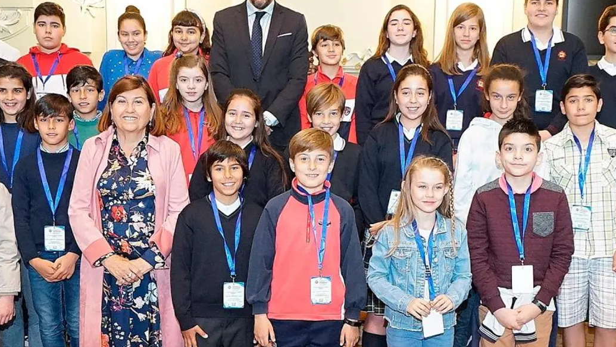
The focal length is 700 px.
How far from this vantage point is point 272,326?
2805 mm

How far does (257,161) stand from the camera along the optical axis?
3.11 m

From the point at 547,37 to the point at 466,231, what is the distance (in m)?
1.45

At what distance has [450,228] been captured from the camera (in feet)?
9.04

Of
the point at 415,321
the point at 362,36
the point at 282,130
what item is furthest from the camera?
the point at 362,36

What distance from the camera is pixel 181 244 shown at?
2.84 m

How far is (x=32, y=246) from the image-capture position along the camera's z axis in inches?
123

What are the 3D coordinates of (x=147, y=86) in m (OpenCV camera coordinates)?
(-0.69, -0.37, 3.10)

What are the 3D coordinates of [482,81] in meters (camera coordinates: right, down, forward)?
(0.82, -0.43, 3.26)

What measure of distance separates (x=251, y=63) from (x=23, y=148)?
1.25 m

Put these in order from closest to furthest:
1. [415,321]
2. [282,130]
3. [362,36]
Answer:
[415,321] < [282,130] < [362,36]

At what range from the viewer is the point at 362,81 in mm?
3690

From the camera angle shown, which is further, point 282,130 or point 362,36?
point 362,36

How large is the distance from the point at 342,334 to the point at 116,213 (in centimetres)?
107

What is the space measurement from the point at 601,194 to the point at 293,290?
56.1 inches

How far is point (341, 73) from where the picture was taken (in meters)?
4.24

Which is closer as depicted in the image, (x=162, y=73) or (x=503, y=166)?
(x=503, y=166)

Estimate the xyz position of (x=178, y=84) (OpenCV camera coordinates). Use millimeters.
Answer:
(-603, -411, 3355)

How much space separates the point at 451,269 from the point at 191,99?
1470 millimetres

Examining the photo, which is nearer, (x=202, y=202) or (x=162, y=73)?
(x=202, y=202)

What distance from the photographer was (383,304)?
10.1 ft

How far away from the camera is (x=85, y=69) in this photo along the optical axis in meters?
3.48

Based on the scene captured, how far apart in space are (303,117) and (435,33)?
2992 mm
